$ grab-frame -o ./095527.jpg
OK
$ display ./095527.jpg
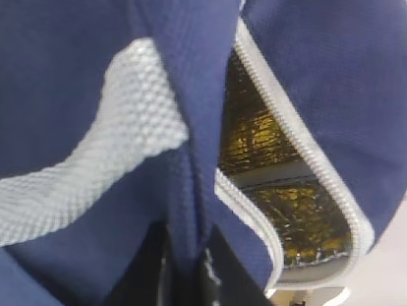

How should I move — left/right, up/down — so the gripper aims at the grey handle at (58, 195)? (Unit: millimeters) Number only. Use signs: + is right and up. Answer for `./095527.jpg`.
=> -26, 25
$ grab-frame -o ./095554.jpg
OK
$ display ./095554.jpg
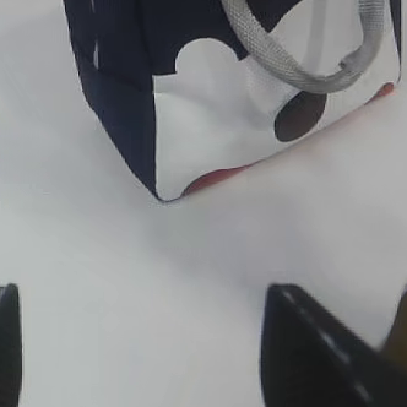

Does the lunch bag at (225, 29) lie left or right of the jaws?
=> right
